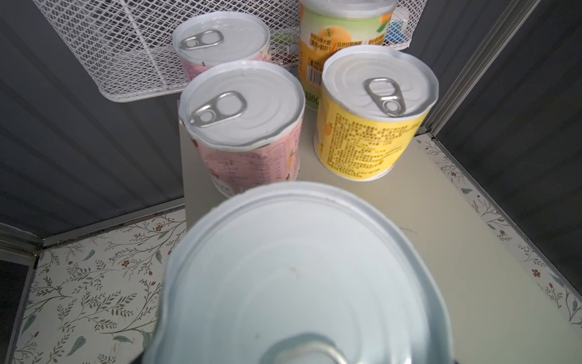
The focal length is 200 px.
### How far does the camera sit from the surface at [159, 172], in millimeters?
482mm

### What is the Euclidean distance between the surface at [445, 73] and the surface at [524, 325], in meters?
0.631m

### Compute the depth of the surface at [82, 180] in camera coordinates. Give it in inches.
16.7in

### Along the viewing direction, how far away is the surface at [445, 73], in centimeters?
55.6cm

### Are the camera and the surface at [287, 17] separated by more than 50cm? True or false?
false

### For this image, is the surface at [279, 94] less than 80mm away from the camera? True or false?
false

